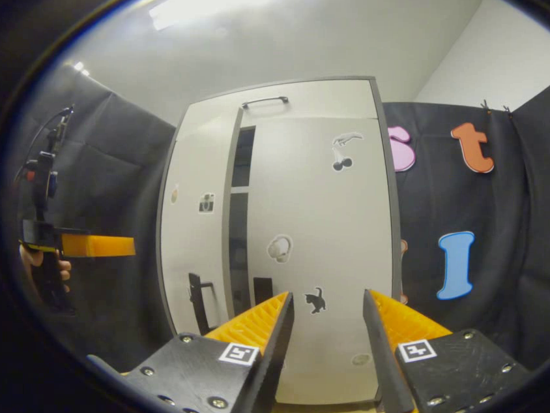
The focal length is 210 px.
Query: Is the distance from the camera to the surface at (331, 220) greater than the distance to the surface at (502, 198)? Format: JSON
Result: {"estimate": false}
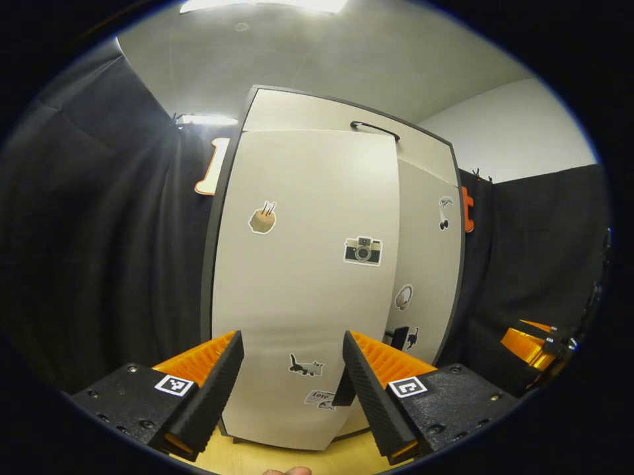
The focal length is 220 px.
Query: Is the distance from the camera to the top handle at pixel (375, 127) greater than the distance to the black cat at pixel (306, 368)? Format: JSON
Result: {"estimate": true}
